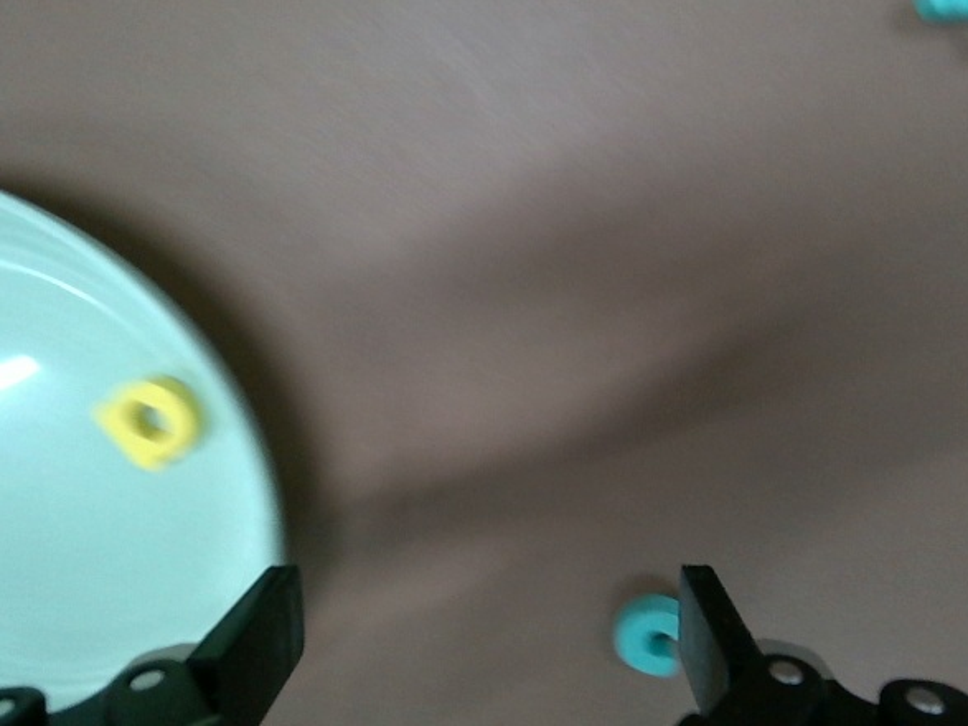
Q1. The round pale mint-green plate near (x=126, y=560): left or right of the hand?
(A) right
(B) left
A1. B

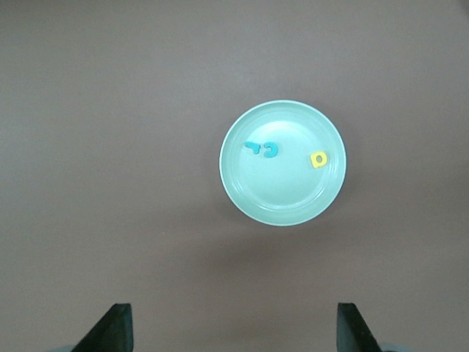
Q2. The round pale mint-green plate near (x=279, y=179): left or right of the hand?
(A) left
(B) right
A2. B

